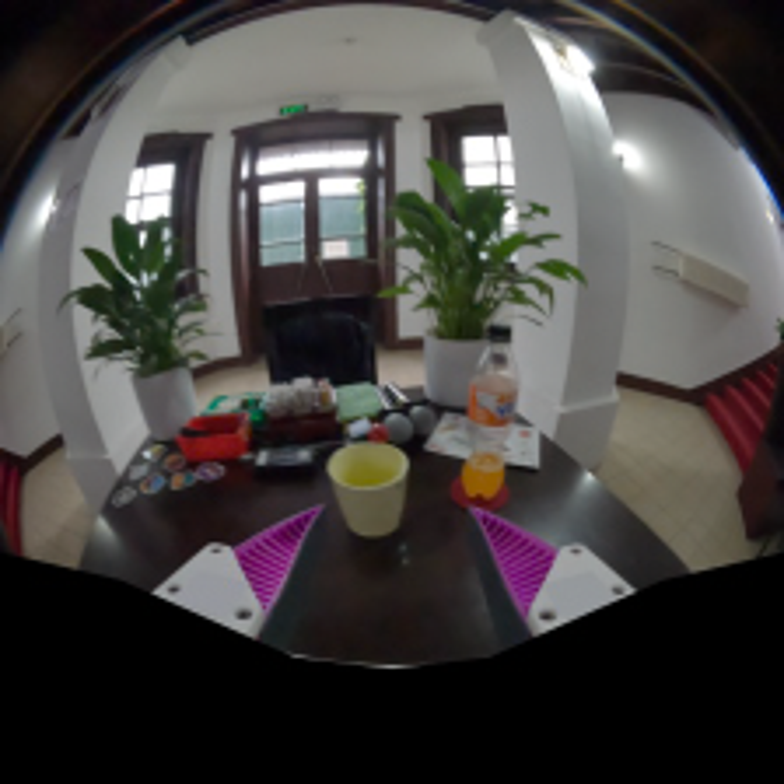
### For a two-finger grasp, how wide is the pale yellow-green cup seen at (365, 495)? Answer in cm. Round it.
8 cm

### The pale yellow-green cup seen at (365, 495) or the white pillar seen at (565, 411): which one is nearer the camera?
the pale yellow-green cup

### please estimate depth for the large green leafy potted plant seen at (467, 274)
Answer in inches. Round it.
25 in

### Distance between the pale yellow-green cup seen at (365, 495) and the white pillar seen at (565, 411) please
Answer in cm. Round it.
116 cm

